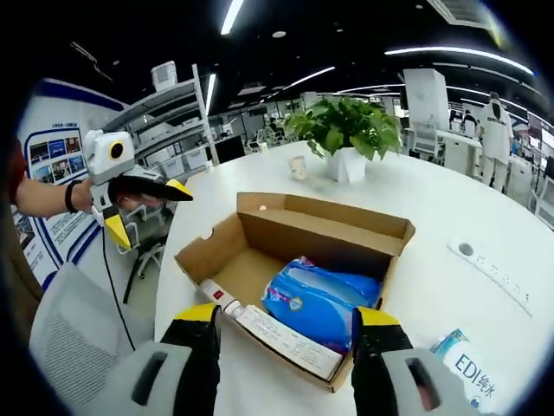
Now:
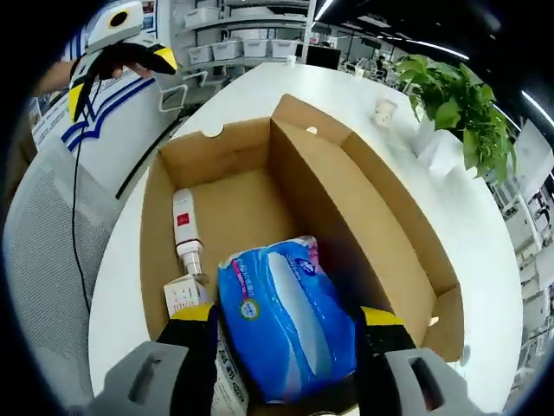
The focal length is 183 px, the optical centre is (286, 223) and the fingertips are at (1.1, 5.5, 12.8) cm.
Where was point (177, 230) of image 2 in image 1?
[218, 302]
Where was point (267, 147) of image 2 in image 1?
[243, 233]
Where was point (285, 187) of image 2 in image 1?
[269, 248]
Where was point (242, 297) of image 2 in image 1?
[286, 302]
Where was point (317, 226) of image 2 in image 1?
[301, 250]
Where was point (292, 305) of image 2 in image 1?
[319, 283]
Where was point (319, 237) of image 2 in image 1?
[305, 254]
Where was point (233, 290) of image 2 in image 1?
[278, 303]
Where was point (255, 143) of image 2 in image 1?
[236, 233]
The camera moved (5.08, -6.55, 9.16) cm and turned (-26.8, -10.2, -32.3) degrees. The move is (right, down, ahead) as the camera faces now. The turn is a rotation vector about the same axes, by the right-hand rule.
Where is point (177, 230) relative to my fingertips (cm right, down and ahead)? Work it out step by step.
Match in image 1: (218, 302)
Lens distortion: noticeable, but triangulation still works here
With the camera's turn undone = (218, 302) rotated by (26.8, 10.2, 32.3) degrees = (248, 180)
Disparity in x = 248 - 177 = 71 px
Pixels from centre = 248 - 286 = -38 px
Depth = (focal length * move right - pixels from centre * move ahead) / disparity = (183 * 5.08 - (-38) * 9.16) / 71 = (929.64 - (-348.08)) / 71 = 1277.72 / 71 = 18.0 cm
Right of the camera: about -12.3 cm
Down from the camera: about 0.9 cm
From the fingertips = (right, down, depth) - fingertips = (-12.3, 0.9, 18.0) - (1.1, 5.5, 12.8) = (-13.4, -4.6, 5.2) cm
Would the fingertips close on that exact spot? no
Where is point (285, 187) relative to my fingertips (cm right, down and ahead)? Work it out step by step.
Match in image 1: (269, 248)
Lens distortion: small
With the camera's turn undone = (269, 248) rotated by (26.8, 10.2, 32.3) degrees = (314, 160)
Disparity in x = 314 - 285 = 29 px
Pixels from centre = 314 - 286 = 28 px
Depth = (focal length * move right - pixels from centre * move ahead) / disparity = (183 * 5.08 - 28 * 9.16) / 29 = (929.64 - 256.48) / 29 = 673.16 / 29 = 23.2 cm
Right of the camera = (x - centre x) * depth / focal length = (285 - 286) * 23.2 / 183 = -0.1 cm
Down from the camera = (y - centre y) * depth / focal length = (187 - 223) * 23.2 / 183 = -4.6 cm
From the fingertips = (right, down, depth) - fingertips = (-0.1, -4.6, 23.2) - (1.1, 5.5, 12.8) = (-1.2, -10.1, 10.4) cm
Would the fingertips close on that exact spot? no
